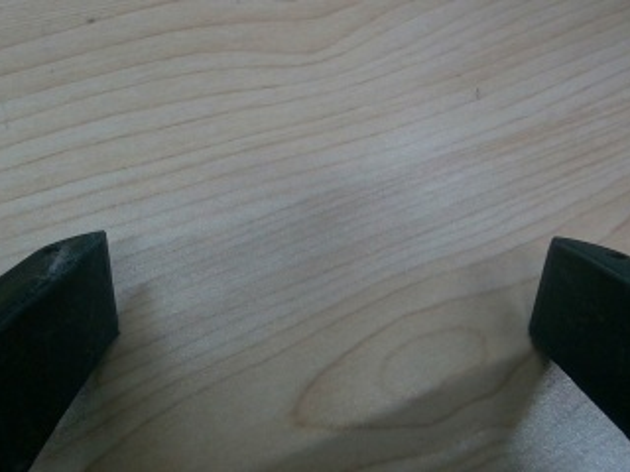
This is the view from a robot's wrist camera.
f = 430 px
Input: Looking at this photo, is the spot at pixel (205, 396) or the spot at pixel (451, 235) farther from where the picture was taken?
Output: The spot at pixel (451, 235)
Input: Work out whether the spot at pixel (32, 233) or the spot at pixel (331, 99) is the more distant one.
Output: The spot at pixel (331, 99)
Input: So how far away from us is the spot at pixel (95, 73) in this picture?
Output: ~4.9 inches
